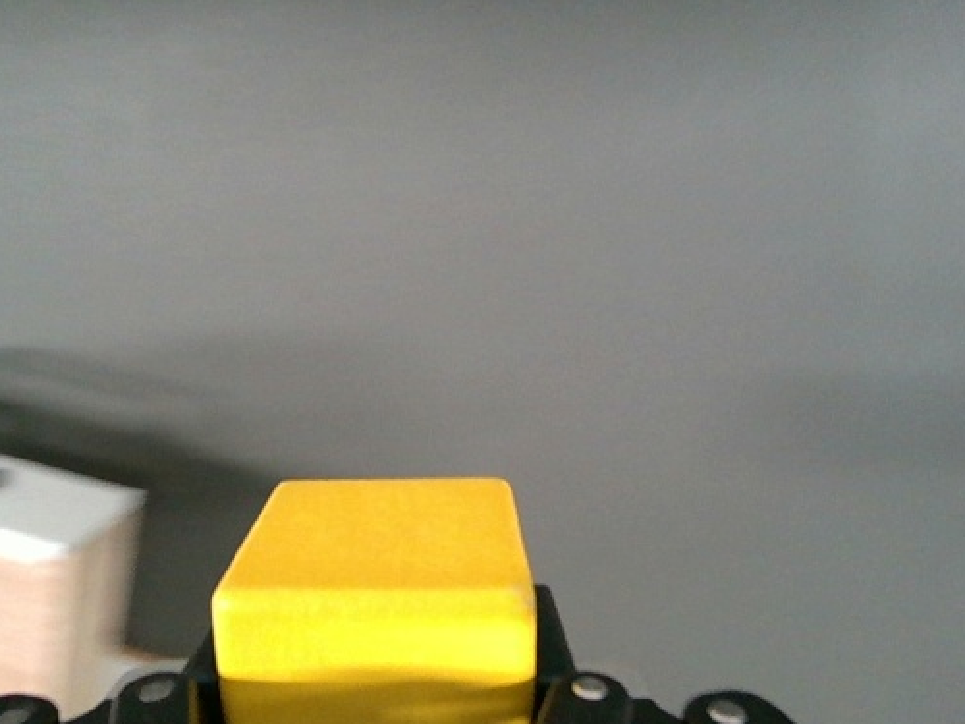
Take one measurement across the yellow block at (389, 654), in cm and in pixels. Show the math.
True size ≈ 4.7 cm
Edge pixels: (217, 654), (533, 654)
Size in pixels = 533 - 217 = 316 px
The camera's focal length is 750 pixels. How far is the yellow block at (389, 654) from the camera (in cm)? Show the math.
Distance from the camera = focal length × true size / size in pixels = 750 × 4.7 / 316 = 11.2 cm
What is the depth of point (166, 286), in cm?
49.2
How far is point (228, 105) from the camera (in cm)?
45.2
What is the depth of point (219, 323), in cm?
49.4
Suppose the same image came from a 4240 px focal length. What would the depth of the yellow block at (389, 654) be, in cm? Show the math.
Distance from the camera = focal length × true size / size in pixels = 4240 × 4.7 / 316 = 63.1 cm
